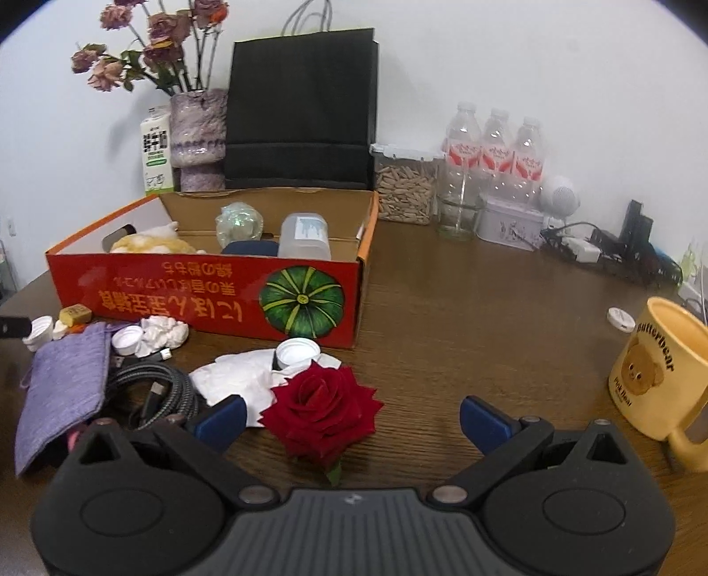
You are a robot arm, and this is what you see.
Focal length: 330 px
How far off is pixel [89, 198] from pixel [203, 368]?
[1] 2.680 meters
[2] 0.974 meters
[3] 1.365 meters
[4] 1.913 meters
[2] 0.974 meters
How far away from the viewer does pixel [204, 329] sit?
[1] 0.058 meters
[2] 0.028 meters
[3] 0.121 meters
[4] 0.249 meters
[4] 0.249 meters
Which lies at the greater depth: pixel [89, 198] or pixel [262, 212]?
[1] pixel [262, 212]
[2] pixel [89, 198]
[2] pixel [89, 198]
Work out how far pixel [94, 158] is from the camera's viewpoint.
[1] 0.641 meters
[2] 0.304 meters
[1] 0.641 meters
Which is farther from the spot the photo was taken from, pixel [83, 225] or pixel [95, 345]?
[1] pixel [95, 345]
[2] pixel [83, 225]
[2] pixel [83, 225]
